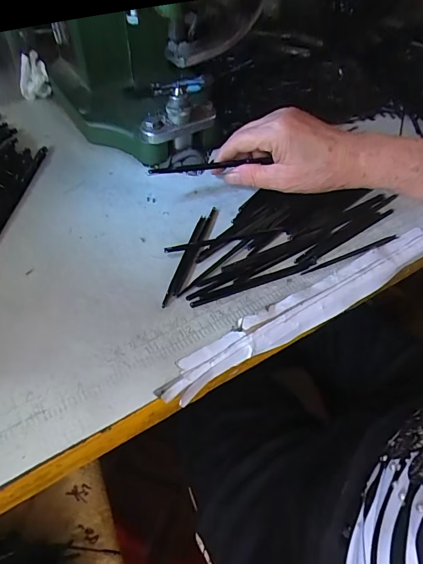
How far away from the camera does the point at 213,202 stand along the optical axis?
0.35 meters

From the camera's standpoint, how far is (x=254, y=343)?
264 millimetres

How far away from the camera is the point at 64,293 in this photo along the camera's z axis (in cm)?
28.8

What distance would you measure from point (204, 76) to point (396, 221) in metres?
0.24

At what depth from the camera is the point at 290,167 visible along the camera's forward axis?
0.33 metres

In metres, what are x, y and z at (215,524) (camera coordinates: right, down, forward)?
(0.004, 0.219, 0.353)

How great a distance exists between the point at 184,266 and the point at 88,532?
285 mm

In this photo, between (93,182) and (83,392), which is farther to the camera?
(93,182)

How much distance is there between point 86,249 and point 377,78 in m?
0.47

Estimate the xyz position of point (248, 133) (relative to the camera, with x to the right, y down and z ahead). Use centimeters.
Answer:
(3.1, -12.5, 32.8)

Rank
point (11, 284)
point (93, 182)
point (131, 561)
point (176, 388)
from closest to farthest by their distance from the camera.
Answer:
1. point (176, 388)
2. point (11, 284)
3. point (93, 182)
4. point (131, 561)

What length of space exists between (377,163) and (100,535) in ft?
1.41

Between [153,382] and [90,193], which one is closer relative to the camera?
[153,382]

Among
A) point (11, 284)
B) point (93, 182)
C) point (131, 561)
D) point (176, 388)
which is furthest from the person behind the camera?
point (131, 561)

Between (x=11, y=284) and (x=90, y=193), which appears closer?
(x=11, y=284)

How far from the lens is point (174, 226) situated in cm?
33.2

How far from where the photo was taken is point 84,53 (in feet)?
1.23

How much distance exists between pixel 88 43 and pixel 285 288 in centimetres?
29.7

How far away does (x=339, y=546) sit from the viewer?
0.26m

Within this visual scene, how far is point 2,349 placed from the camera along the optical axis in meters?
0.26

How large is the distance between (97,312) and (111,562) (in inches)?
10.02

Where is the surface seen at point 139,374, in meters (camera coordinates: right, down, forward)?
(-0.047, 0.060, 0.254)

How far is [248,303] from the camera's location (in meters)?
0.29
